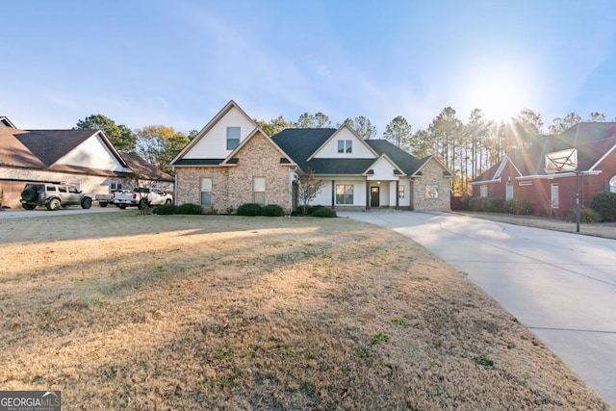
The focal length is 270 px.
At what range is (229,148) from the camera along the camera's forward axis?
65.1ft

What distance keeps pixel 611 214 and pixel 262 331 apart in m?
23.8

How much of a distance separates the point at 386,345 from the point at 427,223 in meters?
12.9

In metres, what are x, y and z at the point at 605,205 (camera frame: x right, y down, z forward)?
(18.68, 0.00, 16.81)

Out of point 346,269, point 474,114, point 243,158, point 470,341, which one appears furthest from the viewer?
point 474,114

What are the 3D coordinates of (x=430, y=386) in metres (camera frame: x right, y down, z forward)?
(0.98, 1.45, 2.15)

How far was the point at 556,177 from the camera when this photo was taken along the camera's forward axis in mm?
21000

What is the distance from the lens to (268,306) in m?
3.55

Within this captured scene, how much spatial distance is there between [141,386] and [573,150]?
923 inches

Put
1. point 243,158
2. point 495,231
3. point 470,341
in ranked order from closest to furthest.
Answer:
point 470,341
point 495,231
point 243,158

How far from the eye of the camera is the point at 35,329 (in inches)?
115

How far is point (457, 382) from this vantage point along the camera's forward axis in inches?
86.5

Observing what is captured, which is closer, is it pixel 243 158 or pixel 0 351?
pixel 0 351

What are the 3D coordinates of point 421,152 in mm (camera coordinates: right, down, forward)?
(17429, -8158, 41312)

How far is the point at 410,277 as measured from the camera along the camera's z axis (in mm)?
4902

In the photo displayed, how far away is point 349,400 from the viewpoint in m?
1.99

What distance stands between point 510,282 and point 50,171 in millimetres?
31613

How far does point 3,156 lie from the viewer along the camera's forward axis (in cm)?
2061

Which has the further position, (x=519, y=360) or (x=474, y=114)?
(x=474, y=114)

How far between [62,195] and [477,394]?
2745 centimetres

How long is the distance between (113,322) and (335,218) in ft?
44.8

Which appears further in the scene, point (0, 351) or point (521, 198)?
point (521, 198)

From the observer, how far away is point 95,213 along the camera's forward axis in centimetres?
1819
